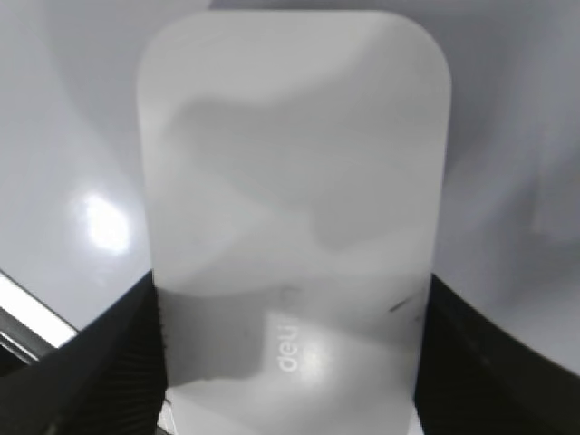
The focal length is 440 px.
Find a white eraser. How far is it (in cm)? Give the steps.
Pixel: (294, 200)
Opposite edges: (149, 222), (437, 222)
Size in the image = 437 - 149 = 288 px
Actual size ≈ 6.0 cm
Depth = focal length · actual size / size in the image = 440 · 6.0 / 288 = 9.2 cm
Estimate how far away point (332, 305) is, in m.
0.10
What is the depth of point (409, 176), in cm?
8.8
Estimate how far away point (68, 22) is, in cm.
11.5
